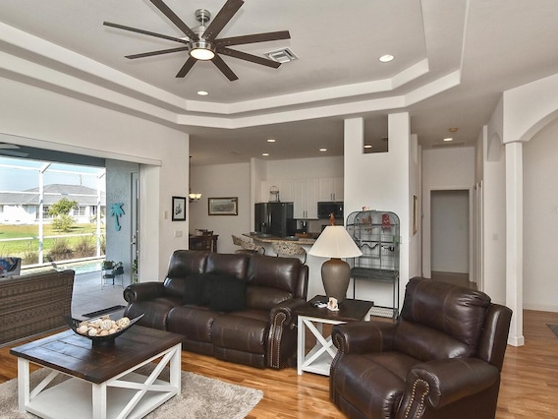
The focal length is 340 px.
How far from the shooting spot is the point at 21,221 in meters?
5.57

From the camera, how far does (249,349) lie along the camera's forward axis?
3.17 m

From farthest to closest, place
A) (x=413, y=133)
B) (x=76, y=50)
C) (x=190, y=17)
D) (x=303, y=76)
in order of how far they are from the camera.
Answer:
1. (x=413, y=133)
2. (x=303, y=76)
3. (x=76, y=50)
4. (x=190, y=17)

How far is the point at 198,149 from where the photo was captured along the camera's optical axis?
7498 millimetres

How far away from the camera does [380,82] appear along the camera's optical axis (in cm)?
425

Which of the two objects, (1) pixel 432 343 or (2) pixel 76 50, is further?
(2) pixel 76 50

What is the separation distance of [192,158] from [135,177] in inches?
125

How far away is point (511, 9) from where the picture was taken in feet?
7.83

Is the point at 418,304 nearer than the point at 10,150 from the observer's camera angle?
Yes

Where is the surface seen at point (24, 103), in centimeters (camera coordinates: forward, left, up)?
(365, 271, 112)

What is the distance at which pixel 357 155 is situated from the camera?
16.6ft

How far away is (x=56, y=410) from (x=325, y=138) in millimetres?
5375

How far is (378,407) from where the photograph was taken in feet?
6.68

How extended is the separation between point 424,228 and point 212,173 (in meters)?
5.67

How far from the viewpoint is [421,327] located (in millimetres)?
2580

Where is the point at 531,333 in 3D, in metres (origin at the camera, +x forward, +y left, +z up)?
(4.19, -3.06, -1.50)

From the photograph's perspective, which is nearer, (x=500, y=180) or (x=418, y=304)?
(x=418, y=304)

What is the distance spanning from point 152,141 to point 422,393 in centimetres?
480

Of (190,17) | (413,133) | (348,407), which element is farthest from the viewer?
(413,133)

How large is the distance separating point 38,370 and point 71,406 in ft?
3.30

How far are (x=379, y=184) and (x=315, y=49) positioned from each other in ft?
7.20

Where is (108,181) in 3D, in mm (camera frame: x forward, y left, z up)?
(6260, 3105, 510)

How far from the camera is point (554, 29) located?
266 cm
